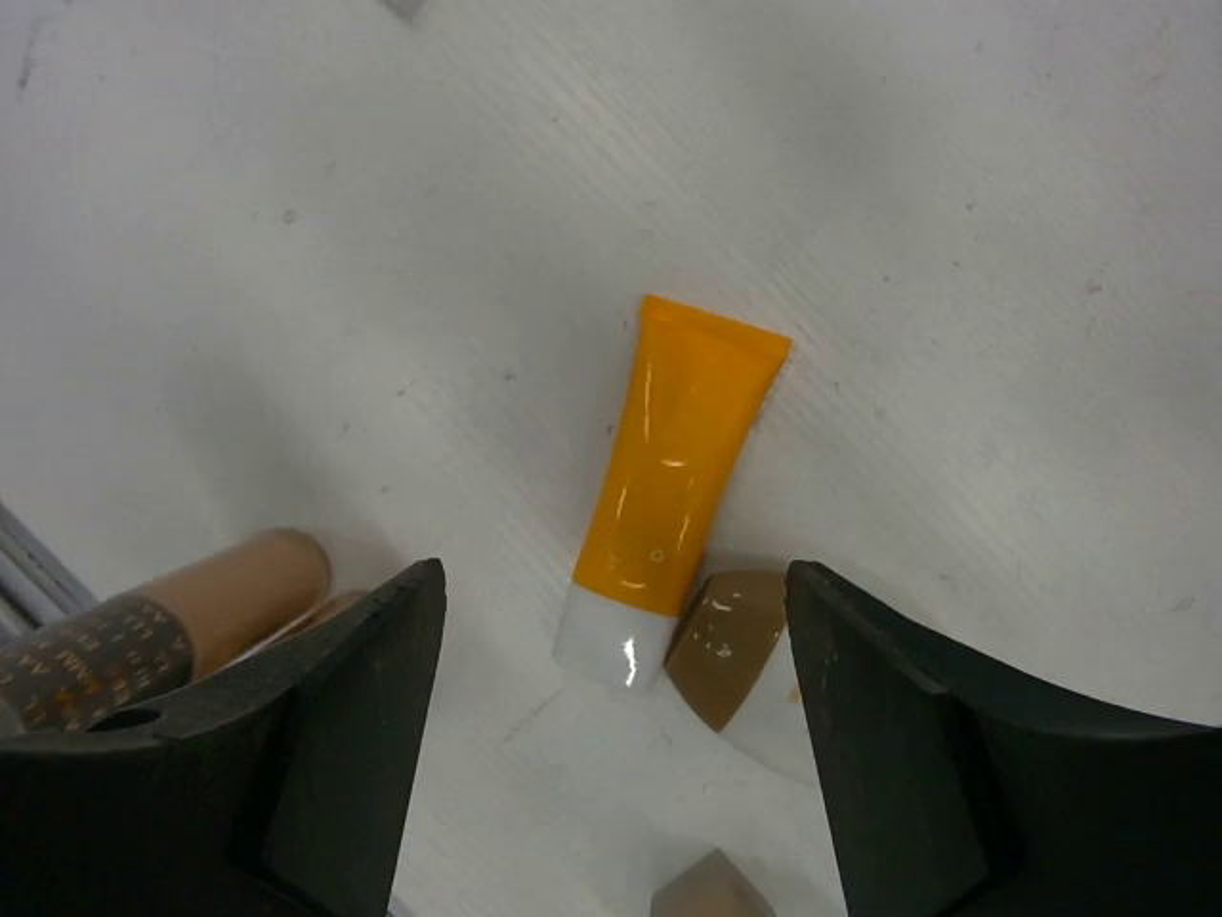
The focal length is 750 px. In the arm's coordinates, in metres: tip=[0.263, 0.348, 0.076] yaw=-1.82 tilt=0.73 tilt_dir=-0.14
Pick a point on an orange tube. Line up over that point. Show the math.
Orange tube: at (707, 367)
Where the gripper would land: (637, 515)
Gap right in the image ~ 0.020 m
Gap up in the image ~ 0.043 m
Image right, in the arm's axes = (cos(yaw), sin(yaw)) = (cos(-1.82), sin(-1.82)) = (-0.247, -0.969)
Image up, in the arm's axes = (-sin(yaw), cos(yaw)) = (0.969, -0.247)
Move = gap right * image right + gap up * image up = 0.020 * (-0.247, -0.969) + 0.043 * (0.969, -0.247) = (0.037, -0.030) m
New position = tip + move = (0.263, 0.348) + (0.037, -0.030) = (0.300, 0.318) m
Length of the move = sqrt(0.037**2 + (-0.030)**2) = 0.048 m
Already lined up (within 0.02 m)? 0.048 >= 0.02, so no
